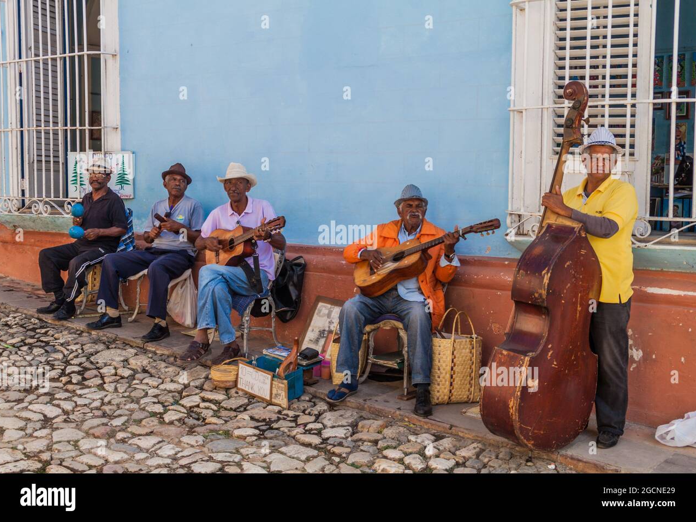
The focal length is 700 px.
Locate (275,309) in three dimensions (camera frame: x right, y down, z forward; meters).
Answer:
(-0.57, 0.39, 5.55)

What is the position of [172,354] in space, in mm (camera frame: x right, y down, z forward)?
(-1379, 735, 5476)

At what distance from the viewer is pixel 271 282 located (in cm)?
542

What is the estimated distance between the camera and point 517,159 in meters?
4.62

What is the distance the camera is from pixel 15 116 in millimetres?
7799

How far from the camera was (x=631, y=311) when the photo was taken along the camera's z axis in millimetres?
4157

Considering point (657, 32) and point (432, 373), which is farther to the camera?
point (657, 32)

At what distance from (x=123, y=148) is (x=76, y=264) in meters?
1.31

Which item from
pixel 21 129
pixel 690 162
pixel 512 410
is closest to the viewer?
pixel 512 410

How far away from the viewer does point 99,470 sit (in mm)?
3453

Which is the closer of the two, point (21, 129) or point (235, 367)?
point (235, 367)

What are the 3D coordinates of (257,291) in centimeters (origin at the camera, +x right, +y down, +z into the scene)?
(-69, 23, 528)

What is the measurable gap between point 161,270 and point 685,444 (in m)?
4.03

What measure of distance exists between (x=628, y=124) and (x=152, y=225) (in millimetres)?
3992

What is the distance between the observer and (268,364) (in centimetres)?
485

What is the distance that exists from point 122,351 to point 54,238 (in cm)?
256

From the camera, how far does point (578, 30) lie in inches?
177

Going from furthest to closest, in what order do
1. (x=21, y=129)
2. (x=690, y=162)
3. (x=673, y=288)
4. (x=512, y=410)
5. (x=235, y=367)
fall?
(x=21, y=129), (x=690, y=162), (x=235, y=367), (x=673, y=288), (x=512, y=410)

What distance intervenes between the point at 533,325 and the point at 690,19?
17.0 ft

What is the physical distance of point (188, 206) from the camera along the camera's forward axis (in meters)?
6.11

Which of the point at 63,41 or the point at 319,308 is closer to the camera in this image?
the point at 319,308

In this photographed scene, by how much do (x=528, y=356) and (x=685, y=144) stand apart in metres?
4.46

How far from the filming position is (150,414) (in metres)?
4.31
